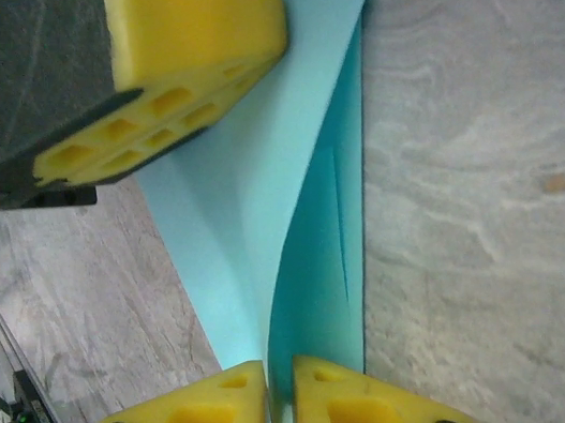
If I'm looking through this camera, how far away is pixel [285, 286] (meters)? Round it.
0.10
Which one's nearer, pixel [9, 331] or pixel [155, 281]?
pixel [155, 281]
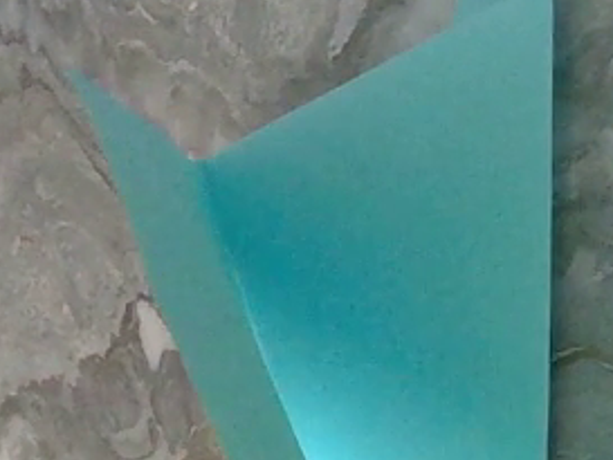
If I'm looking through this camera, how far away is pixel [506, 30] (meters)? Round it.
0.11
Which one's nearer, pixel [99, 420] or pixel [369, 19]?
pixel [369, 19]
